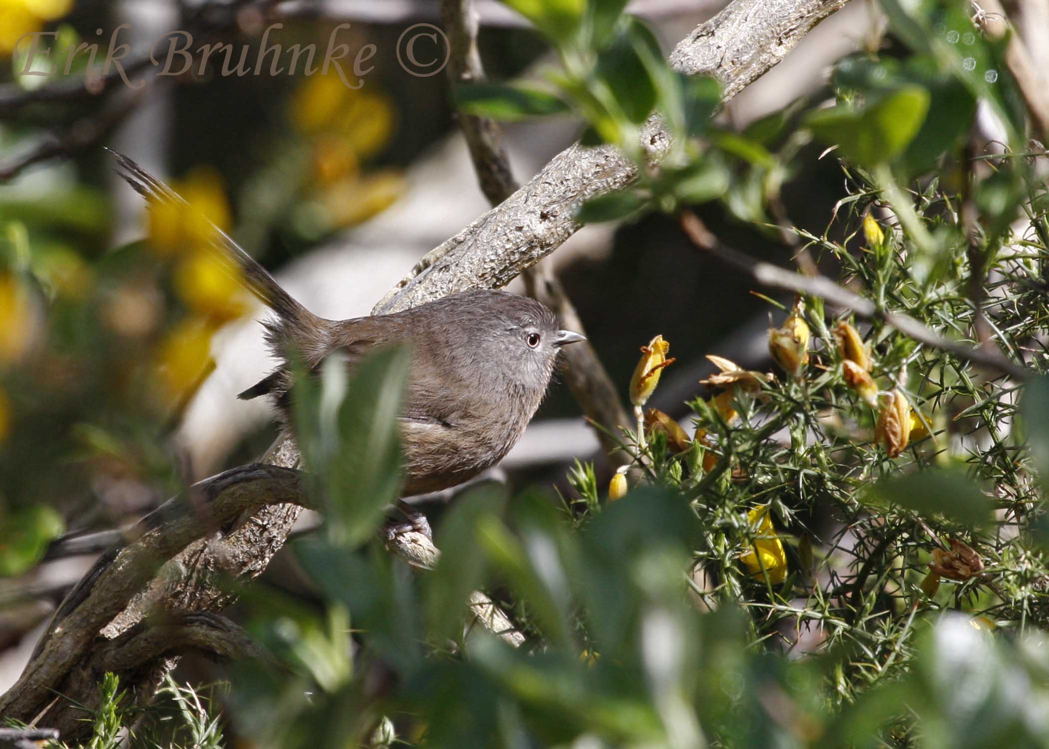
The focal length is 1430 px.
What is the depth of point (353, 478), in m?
0.364
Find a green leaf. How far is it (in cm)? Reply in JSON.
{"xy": [354, 439], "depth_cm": 36.4}
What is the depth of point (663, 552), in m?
0.357
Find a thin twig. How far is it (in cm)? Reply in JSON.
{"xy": [838, 299], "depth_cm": 38.3}
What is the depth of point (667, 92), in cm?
37.8
